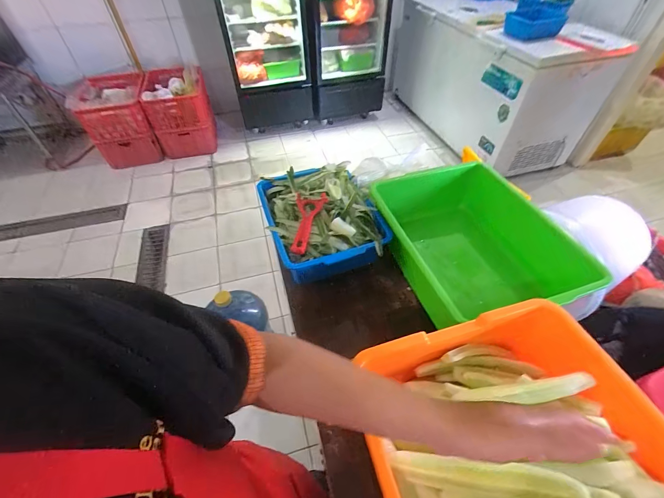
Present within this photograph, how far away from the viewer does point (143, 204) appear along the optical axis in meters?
2.082

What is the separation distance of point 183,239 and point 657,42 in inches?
116.00

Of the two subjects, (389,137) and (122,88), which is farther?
(389,137)

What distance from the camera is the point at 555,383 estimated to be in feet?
1.365

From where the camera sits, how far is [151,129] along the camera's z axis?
204.9 centimetres

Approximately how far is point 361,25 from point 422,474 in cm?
287.7

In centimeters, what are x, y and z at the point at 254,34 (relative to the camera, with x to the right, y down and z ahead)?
(-49.7, -136.9, 197.5)

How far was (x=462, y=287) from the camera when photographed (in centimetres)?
68.6

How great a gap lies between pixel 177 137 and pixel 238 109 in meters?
0.512

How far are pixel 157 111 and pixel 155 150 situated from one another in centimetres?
25.1

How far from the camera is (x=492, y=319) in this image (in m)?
0.467

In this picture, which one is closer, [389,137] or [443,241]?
[443,241]

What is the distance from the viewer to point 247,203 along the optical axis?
7.176 ft

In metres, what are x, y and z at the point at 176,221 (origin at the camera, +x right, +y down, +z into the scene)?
(-1.008, -0.181, 2.002)

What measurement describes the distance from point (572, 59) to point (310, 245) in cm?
210.4

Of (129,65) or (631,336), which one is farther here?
(129,65)

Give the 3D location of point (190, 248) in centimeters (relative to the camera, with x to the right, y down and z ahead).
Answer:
(-87.9, -0.2, 192.0)

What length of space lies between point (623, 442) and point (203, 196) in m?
2.332

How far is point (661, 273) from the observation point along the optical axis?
3.099ft

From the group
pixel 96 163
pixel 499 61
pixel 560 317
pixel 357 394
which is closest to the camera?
pixel 357 394

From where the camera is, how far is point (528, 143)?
6.846 ft

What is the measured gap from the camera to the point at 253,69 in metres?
2.130

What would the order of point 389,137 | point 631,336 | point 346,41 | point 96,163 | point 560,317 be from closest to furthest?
point 560,317
point 631,336
point 96,163
point 346,41
point 389,137
